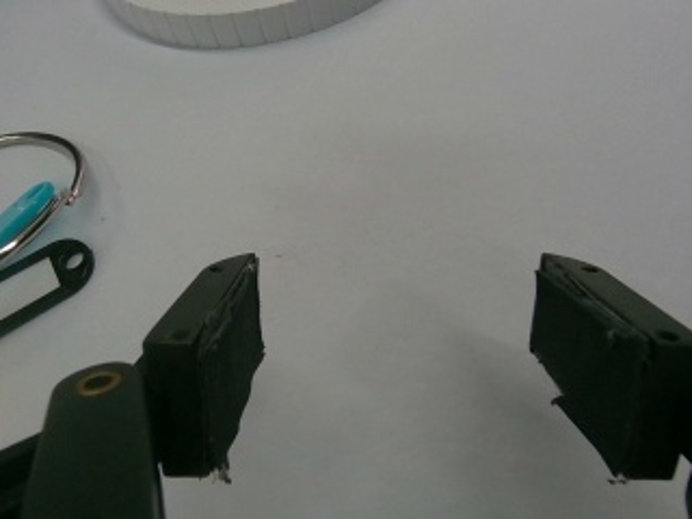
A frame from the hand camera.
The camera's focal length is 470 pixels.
Prompt: How far does the camera sit from the surface at <509, 487>? (Unit: mm)
Response: Estimated at 110 mm.

Prompt: Which is farther from the spot the photo was taken from, the surface at <167, 187> or the surface at <409, 305>?
Response: The more distant is the surface at <167, 187>.

Prompt: The surface at <656, 284> — depth? (Unit: mm)
Response: Maybe 129 mm.

Prompt: The surface at <401, 318> vs the surface at <197, 213>: is the first one nearer the camera?
Response: yes

